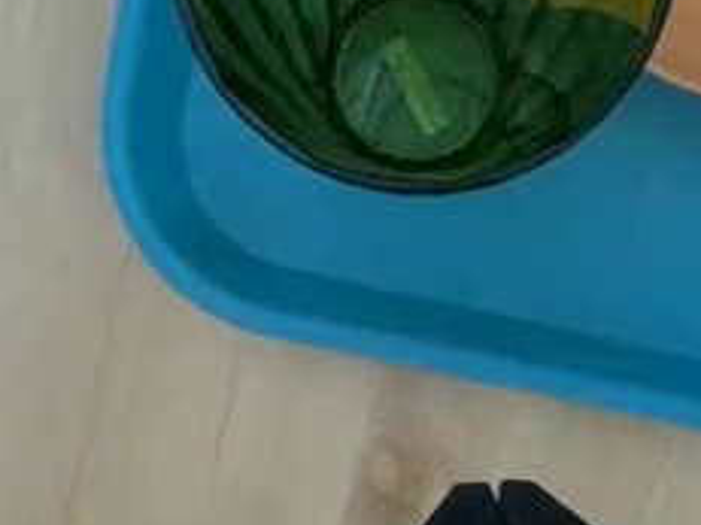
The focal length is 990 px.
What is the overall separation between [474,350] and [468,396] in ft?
0.075

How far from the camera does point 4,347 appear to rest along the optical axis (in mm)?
348

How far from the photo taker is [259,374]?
346 millimetres

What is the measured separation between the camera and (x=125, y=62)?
0.327m

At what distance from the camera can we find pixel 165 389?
13.63 inches

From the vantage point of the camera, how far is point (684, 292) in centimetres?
34.2

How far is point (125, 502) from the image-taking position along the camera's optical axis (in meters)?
0.346

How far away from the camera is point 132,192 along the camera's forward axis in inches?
12.91

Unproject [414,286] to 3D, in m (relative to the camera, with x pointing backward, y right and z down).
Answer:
(-0.344, 0.022, 0.009)

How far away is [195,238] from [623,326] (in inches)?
5.97

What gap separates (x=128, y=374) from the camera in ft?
1.137

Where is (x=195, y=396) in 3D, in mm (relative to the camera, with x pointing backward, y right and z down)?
(-346, -54, 47)

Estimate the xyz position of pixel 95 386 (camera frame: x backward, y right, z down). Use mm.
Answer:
(-347, -89, 44)

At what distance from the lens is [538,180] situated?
34.3 cm
